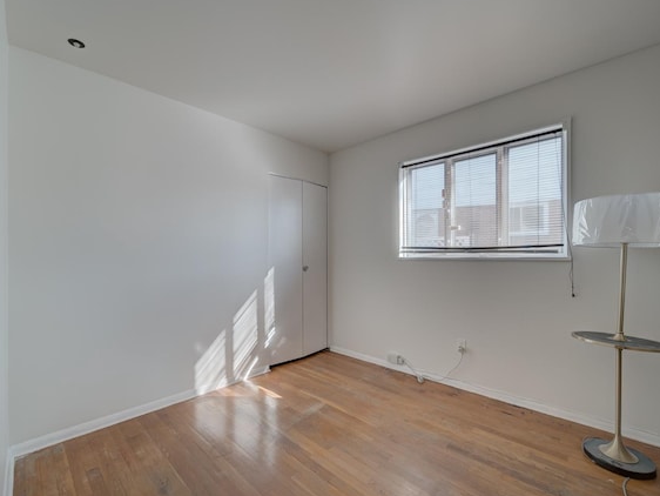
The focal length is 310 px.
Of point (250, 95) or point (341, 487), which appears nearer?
point (341, 487)

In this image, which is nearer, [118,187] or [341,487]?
[341,487]

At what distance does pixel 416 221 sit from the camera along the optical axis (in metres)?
3.32

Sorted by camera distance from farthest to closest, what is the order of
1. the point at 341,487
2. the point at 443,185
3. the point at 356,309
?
the point at 356,309 → the point at 443,185 → the point at 341,487

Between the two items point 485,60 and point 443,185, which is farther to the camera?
point 443,185

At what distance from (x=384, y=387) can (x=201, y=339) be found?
1.80 m

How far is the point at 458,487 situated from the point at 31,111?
11.4ft

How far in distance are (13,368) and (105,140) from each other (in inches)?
64.5

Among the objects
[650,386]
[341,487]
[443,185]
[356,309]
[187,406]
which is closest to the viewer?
[341,487]

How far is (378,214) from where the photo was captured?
360 centimetres

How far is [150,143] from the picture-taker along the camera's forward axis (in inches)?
99.3

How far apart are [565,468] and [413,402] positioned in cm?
107

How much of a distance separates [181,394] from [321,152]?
10.4 feet

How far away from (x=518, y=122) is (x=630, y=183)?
92 cm

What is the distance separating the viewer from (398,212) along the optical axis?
3422mm

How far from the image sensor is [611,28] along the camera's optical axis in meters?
1.91

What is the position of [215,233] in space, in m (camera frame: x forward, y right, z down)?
(2.93, -1.10, -0.14)

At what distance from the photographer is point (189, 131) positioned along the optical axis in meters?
2.76

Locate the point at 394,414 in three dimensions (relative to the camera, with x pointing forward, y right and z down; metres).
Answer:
(2.43, 0.51, 1.34)

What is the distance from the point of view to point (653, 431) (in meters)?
2.00

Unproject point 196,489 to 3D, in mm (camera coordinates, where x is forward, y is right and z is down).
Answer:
(1635, -729, 1320)

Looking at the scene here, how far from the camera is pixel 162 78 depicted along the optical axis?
2365 millimetres

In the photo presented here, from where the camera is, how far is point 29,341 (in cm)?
195
